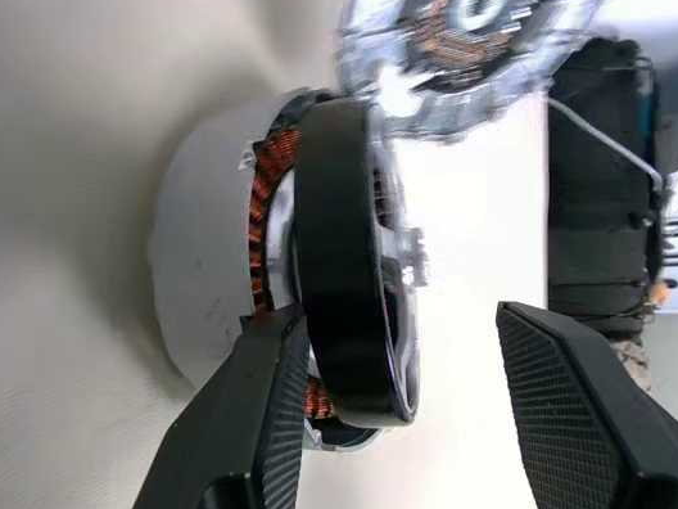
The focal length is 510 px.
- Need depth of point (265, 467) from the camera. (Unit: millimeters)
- 61 mm
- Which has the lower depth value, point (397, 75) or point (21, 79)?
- point (21, 79)
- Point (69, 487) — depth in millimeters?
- 107 mm
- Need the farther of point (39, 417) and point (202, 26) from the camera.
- point (202, 26)
